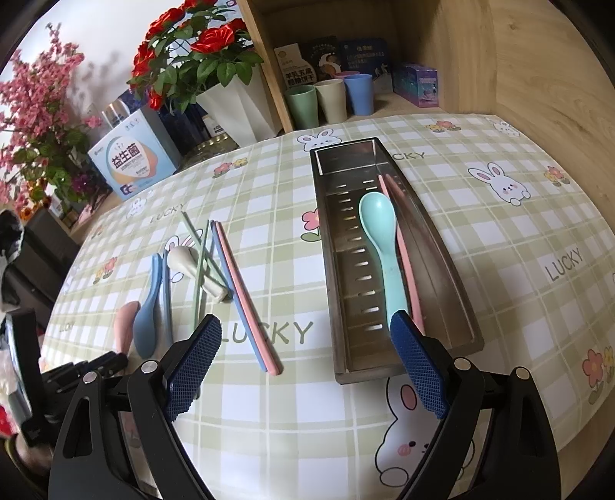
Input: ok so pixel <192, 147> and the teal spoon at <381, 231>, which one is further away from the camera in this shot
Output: pixel <192, 147>
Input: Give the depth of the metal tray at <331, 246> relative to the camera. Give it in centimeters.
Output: 19.0 cm
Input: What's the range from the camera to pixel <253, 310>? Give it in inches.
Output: 8.5 in
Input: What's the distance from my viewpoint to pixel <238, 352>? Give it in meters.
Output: 0.191 m
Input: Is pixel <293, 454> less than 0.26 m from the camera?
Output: yes
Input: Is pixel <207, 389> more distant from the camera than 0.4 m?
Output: no
